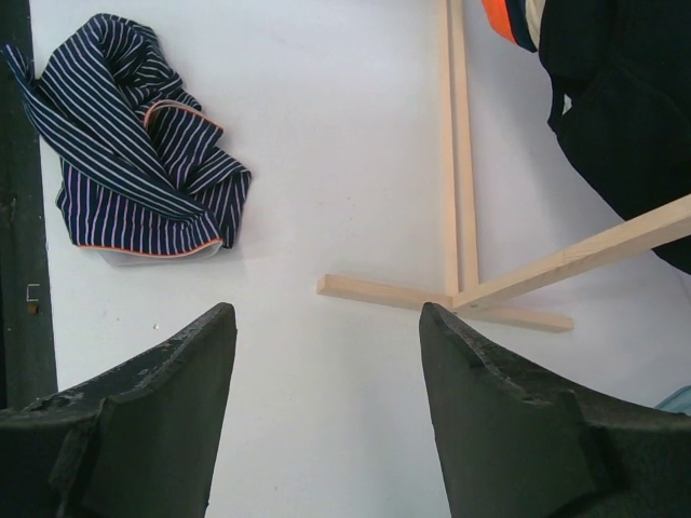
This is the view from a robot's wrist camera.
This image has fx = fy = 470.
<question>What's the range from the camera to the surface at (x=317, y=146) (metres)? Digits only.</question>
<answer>0.463</answer>
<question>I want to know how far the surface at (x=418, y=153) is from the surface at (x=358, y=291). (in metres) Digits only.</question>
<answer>0.186</answer>
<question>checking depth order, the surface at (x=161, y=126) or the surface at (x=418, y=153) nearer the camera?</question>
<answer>surface at (x=161, y=126)</answer>
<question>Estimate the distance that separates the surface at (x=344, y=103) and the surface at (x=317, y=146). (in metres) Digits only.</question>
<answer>0.068</answer>
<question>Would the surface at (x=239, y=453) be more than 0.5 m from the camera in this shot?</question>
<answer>No</answer>
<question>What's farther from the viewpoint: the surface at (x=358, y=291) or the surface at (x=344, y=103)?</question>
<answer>surface at (x=344, y=103)</answer>
